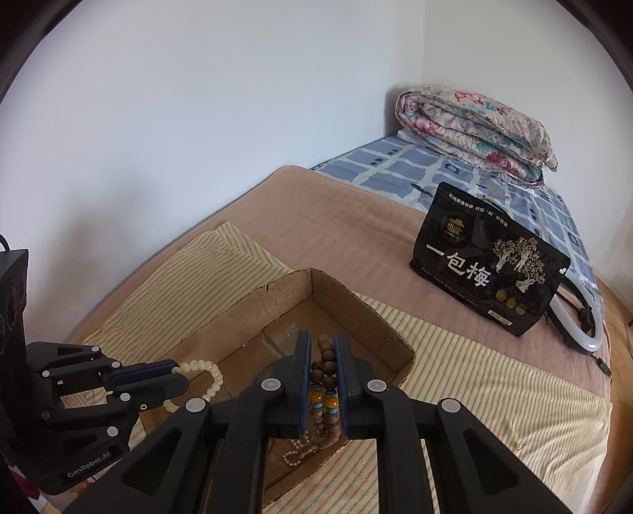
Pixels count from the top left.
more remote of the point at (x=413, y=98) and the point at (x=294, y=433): The point at (x=413, y=98)
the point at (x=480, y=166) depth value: 0.780 m
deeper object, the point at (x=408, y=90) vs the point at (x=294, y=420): The point at (x=408, y=90)
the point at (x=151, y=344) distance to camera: 0.273 m
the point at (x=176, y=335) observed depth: 0.286 m
